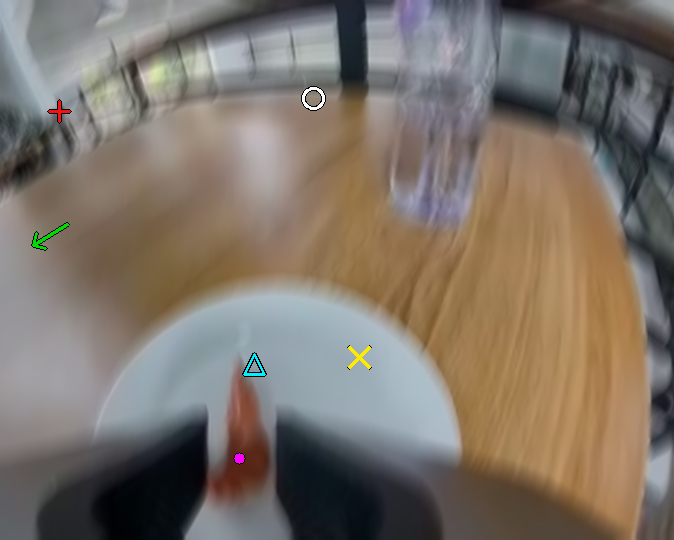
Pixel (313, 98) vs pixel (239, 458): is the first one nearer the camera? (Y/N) N
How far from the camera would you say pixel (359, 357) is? 11.7 centimeters
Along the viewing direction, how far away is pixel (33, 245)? 19.2 centimeters
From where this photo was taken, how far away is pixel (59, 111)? 171.6 centimeters
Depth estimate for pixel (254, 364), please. 11.9 centimeters
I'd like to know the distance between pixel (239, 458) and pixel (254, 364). 4.2 centimeters
